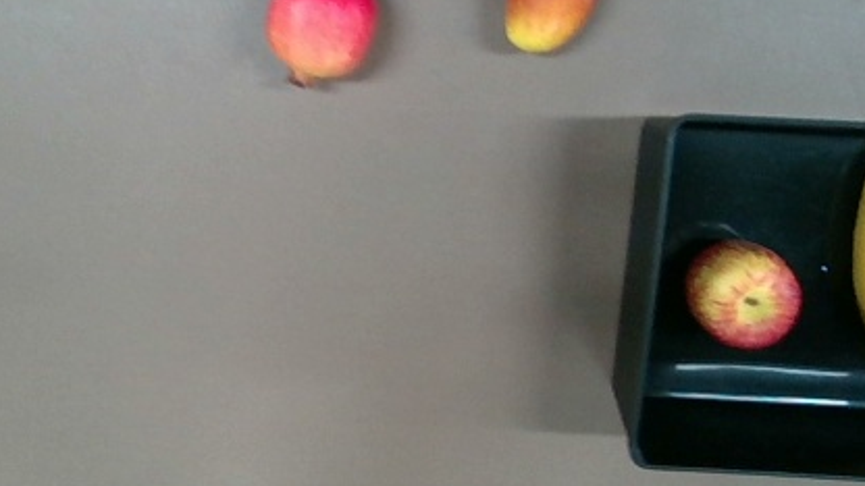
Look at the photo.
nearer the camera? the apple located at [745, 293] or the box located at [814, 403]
The apple
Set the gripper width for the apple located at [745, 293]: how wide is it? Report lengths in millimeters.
Roughly 76 mm
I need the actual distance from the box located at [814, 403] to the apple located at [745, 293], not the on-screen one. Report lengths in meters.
Roughly 0.158 m
